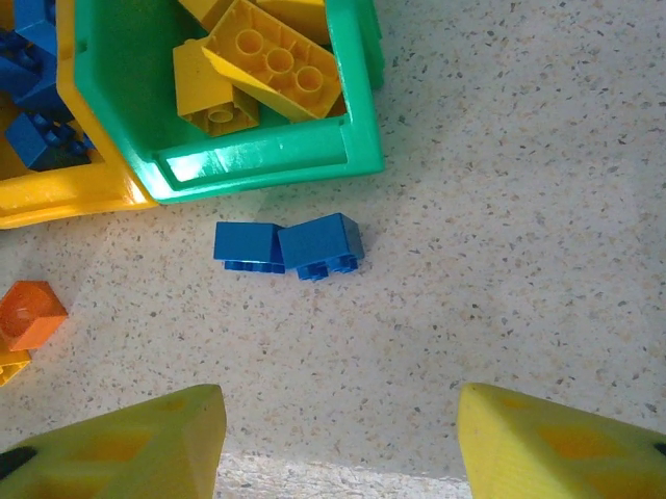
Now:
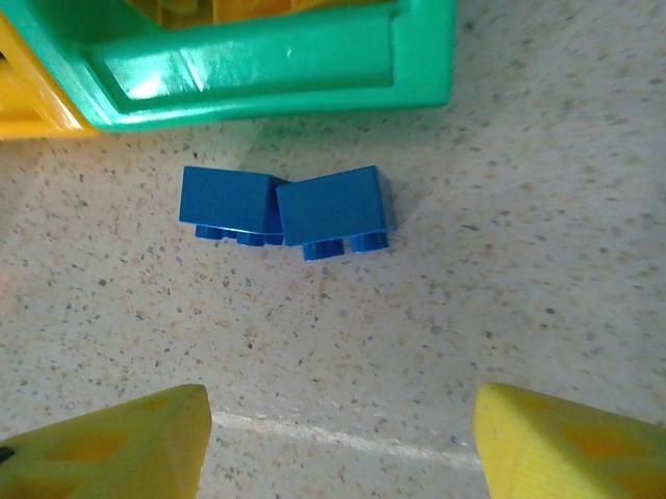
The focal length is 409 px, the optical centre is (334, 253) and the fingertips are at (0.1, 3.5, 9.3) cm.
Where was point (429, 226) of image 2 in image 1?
[386, 252]
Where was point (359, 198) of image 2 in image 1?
[332, 233]
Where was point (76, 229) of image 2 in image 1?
[134, 276]
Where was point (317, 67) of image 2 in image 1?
[300, 154]
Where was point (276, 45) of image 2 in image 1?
[273, 143]
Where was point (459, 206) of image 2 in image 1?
[405, 237]
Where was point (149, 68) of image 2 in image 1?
[194, 161]
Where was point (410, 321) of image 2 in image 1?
[379, 322]
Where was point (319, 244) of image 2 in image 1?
[309, 267]
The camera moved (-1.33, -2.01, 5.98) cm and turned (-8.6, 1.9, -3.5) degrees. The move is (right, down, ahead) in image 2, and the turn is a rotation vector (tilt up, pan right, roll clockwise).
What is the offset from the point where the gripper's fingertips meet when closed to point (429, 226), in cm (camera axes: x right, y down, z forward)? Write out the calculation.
Same point in image 1: (386, 252)
Lens distortion: small
Corrected for the turn = (386, 252) rotated by (8.6, -1.9, 3.5) degrees = (375, 193)
Disparity in x = 375 - 429 = -54 px
Pixels from centre = 375 - 334 = 41 px
Depth = (focal length * move right - pixels from centre * move ahead) / disparity = (409 * (-1.33) - 41 * 5.98) / (-54) = (-543.97 - 245.18) / (-54) = -789.15 / (-54) = 14.6 cm
Right of the camera = (x - centre x) * depth / focal length = (429 - 334) * 14.6 / 409 = 3.4 cm
Down from the camera = (y - centre y) * depth / focal length = (226 - 253) * 14.6 / 409 = -1.0 cm
Offset = (right, down, depth) - fingertips = (3.4, -1.0, 14.6) - (0.1, 3.5, 9.3) = (3.3, -4.5, 5.3) cm
Between the fingers? no
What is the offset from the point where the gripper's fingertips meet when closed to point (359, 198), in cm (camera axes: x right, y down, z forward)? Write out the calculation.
Same point in image 1: (332, 233)
Lens distortion: small
Corrected for the turn = (332, 233) rotated by (8.6, -1.9, 3.5) degrees = (321, 170)
Disparity in x = 321 - 359 = -38 px
Pixels from centre = 321 - 334 = -13 px
Depth = (focal length * move right - pixels from centre * move ahead) / disparity = (409 * (-1.33) - (-13) * 5.98) / (-38) = (-543.97 - (-77.74)) / (-38) = -466.23 / (-38) = 12.3 cm
Right of the camera = (x - centre x) * depth / focal length = (359 - 334) * 12.3 / 409 = 0.8 cm
Down from the camera = (y - centre y) * depth / focal length = (198 - 253) * 12.3 / 409 = -1.7 cm
Offset = (right, down, depth) - fingertips = (0.8, -1.7, 12.3) - (0.1, 3.5, 9.3) = (0.7, -5.2, 3.0) cm
Between the fingers? no
